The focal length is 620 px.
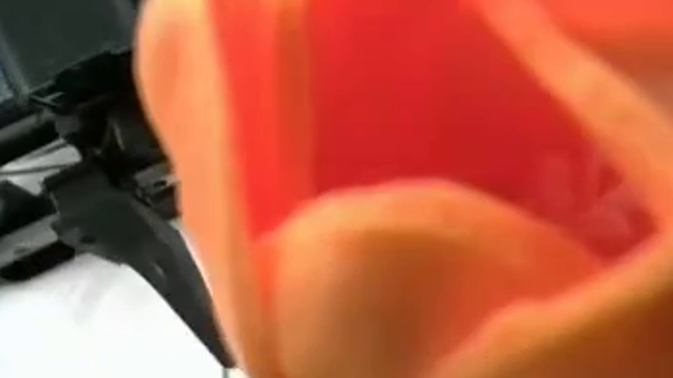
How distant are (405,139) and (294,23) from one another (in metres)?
0.018

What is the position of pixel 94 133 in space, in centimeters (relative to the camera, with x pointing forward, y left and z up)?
(23.8, 8.9, 2.0)

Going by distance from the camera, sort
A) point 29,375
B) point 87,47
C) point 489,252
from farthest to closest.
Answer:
point 29,375
point 87,47
point 489,252

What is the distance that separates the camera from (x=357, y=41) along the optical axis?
7.0 centimetres

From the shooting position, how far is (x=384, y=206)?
0.059 meters

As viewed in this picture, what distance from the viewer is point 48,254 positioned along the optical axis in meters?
0.277

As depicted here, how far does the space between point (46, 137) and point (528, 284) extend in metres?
1.131

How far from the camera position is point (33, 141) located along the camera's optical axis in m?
1.055

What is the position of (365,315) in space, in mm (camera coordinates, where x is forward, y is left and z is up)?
(59, -3, -12)

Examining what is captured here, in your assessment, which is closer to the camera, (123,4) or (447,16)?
(447,16)

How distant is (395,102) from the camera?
2.82 inches

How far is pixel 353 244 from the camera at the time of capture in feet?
0.191

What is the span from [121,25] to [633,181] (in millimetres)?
173

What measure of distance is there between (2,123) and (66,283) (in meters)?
0.400

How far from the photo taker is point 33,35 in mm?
194

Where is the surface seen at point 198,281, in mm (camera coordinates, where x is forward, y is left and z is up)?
(242, 53, -36)

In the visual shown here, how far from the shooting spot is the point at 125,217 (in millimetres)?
234

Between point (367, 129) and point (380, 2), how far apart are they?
14 mm

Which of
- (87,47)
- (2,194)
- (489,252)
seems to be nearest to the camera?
(489,252)

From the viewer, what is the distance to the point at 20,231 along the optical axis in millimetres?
247

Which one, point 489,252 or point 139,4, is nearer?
point 489,252

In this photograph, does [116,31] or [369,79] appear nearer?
[369,79]
